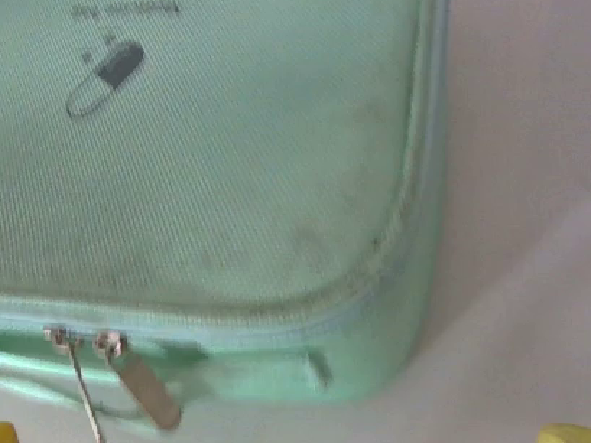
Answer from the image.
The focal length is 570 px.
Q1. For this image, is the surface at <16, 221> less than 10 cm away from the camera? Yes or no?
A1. no

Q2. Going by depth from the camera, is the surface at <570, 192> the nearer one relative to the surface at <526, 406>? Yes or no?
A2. no

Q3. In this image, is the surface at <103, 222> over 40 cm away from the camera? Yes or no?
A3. no

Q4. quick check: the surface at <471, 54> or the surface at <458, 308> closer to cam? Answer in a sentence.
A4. The surface at <458, 308> is closer to the camera.

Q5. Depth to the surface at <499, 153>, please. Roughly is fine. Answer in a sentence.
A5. The depth is 27 cm.

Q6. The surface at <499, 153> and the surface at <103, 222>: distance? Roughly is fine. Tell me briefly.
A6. About 18 cm, straight-line.

